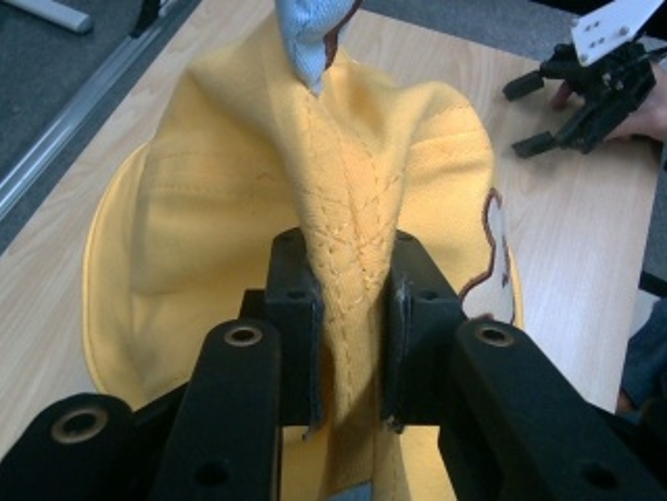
Euclidean the spot at pixel 294,326–the spot at pixel 1,330 (centimeters):
46.7
the spot at pixel 86,44 depth estimate (centimeters):
140.1
3D distance between the spot at pixel 3,142 and the spot at pixel 290,84 (centimeters):
151.2
proximity winner the spot at pixel 3,142 vs the spot at pixel 1,330:
spot at pixel 1,330
